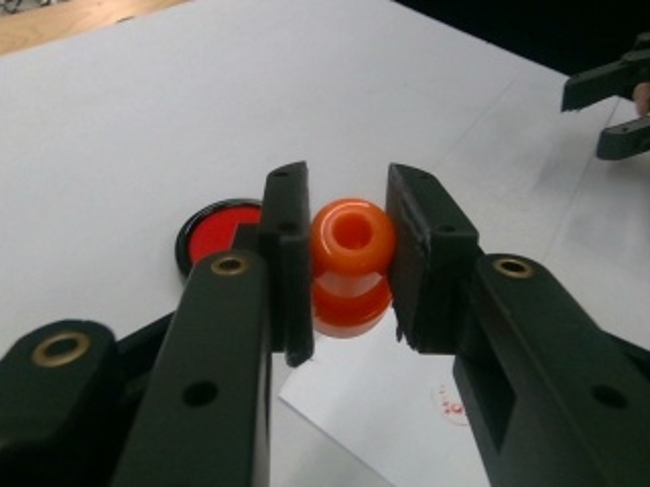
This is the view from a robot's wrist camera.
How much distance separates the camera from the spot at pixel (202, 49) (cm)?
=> 37.0
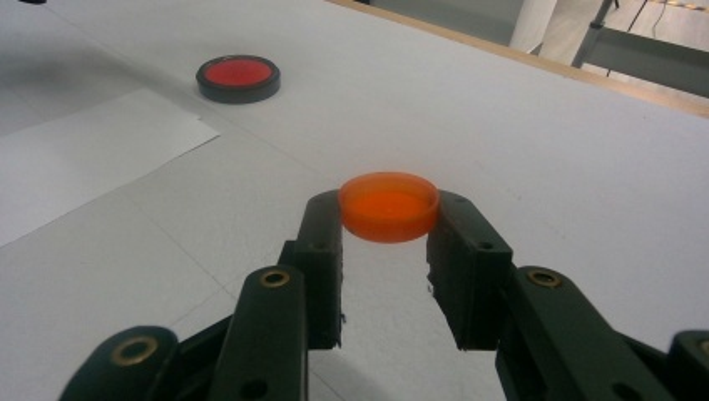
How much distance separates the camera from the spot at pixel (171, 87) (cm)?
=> 30.4
